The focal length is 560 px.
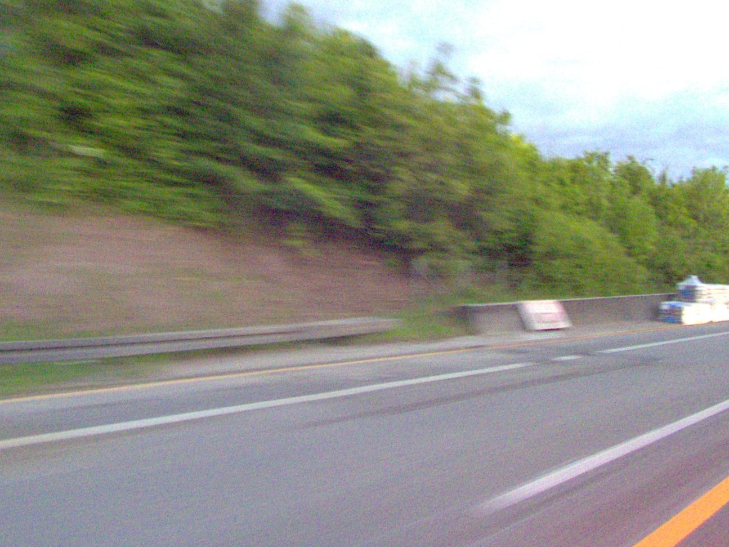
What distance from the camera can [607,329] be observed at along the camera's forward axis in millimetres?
20339

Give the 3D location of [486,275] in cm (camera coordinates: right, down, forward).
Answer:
(531, 11, 2515)

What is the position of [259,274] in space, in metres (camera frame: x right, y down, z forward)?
(-3.28, 0.02, 17.22)

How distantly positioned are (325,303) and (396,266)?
526cm

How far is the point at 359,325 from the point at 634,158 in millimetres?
41097

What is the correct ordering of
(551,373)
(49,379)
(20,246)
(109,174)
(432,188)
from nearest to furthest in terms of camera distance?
(49,379) → (551,373) → (20,246) → (109,174) → (432,188)

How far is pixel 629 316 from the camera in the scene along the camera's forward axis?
24622 millimetres

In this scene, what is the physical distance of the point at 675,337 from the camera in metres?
18.5

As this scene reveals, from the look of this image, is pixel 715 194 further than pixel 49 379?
Yes

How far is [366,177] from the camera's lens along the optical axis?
2218 cm

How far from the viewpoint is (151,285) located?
557 inches

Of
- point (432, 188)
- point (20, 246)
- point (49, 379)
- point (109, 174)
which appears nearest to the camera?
point (49, 379)

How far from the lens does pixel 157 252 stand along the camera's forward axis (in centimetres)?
1580

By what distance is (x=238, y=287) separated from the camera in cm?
1599

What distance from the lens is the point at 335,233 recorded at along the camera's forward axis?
73.2 ft

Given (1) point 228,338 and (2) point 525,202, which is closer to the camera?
(1) point 228,338

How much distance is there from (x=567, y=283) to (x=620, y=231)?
375 inches

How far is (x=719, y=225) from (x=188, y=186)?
45741 mm

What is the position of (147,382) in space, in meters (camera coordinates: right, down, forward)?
(-3.37, 1.62, 8.40)

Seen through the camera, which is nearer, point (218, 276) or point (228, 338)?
point (228, 338)

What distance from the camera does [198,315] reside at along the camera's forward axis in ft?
45.6

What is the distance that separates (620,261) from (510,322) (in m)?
12.9

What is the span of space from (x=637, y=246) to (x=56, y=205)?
91.5 ft
